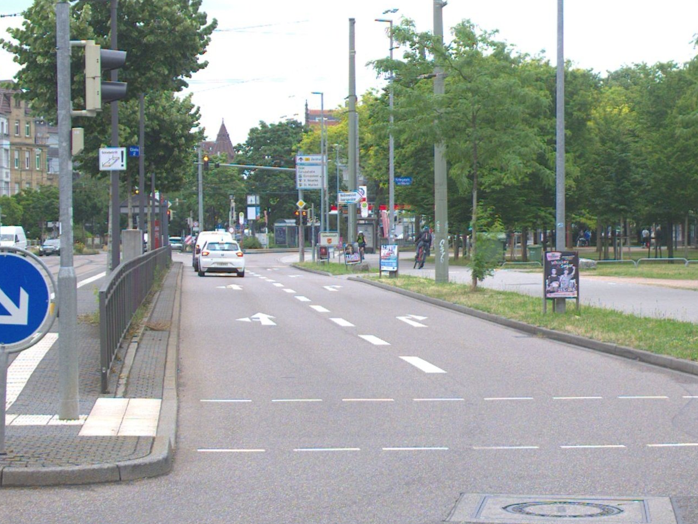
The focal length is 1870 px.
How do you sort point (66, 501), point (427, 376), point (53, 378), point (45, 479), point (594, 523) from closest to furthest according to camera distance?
point (594, 523)
point (66, 501)
point (45, 479)
point (53, 378)
point (427, 376)

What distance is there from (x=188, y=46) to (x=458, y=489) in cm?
1824

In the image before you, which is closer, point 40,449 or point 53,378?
point 40,449

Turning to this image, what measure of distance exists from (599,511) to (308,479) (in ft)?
6.90

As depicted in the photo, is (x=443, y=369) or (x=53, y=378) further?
(x=443, y=369)

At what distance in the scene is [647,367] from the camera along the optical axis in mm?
22341

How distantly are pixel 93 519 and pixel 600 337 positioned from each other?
18.2 metres

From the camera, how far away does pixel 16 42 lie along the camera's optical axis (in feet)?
94.2

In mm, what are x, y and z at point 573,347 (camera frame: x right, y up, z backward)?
(3154, -1188, -26216)

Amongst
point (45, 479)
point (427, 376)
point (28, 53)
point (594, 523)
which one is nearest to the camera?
point (594, 523)

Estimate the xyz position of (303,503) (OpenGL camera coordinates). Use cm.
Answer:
(-26, -141, -1099)

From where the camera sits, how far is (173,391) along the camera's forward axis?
18.2 m

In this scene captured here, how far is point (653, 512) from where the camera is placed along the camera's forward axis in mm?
10875

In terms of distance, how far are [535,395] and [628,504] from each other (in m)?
7.29

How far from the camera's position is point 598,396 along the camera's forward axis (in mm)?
18352

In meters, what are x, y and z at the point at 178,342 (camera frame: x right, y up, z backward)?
(-2.14, -1.00, -23.55)

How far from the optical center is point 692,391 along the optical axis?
18.8m

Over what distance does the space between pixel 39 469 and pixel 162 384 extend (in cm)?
691

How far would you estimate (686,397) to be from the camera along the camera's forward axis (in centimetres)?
1813

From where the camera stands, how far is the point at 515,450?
13748 millimetres

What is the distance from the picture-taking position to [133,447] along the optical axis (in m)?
12.8

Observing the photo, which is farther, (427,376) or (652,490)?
(427,376)

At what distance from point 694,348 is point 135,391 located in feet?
27.1
